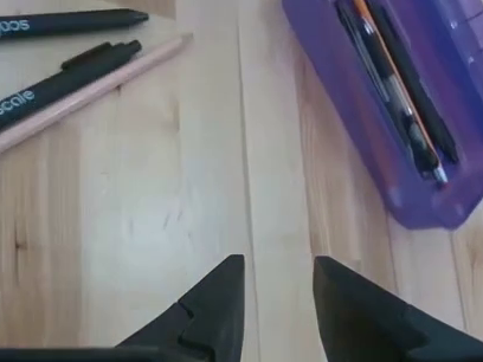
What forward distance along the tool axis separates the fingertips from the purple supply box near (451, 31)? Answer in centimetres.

Approx. 26.2 centimetres

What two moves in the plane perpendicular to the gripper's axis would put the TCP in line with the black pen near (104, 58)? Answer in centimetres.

8.2 centimetres to the left / 5.7 centimetres up

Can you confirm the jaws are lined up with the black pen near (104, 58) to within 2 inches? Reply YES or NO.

NO

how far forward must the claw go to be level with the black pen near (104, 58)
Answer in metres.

Approx. 0.113 metres

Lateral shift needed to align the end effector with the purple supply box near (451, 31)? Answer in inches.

6.6 inches to the right

